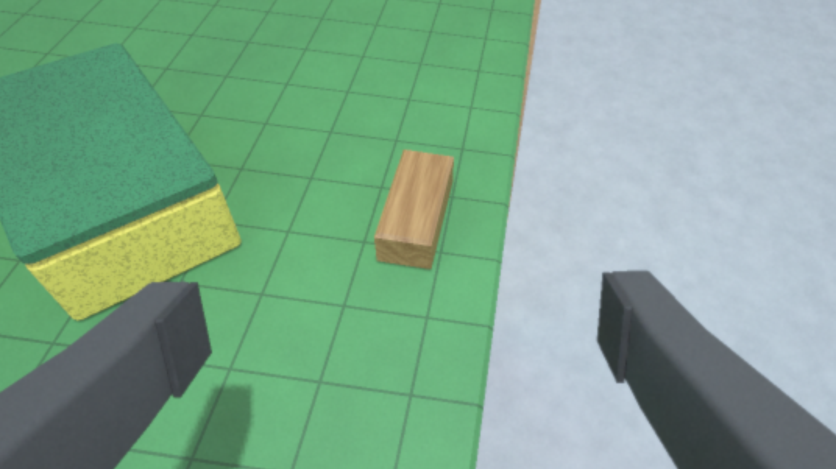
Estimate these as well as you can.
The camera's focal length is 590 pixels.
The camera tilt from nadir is 40 deg.
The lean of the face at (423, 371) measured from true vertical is 90 deg.
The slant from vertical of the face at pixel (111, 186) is 90 deg.
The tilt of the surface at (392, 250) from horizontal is 90 deg.
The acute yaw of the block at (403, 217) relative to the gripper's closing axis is 79 deg.
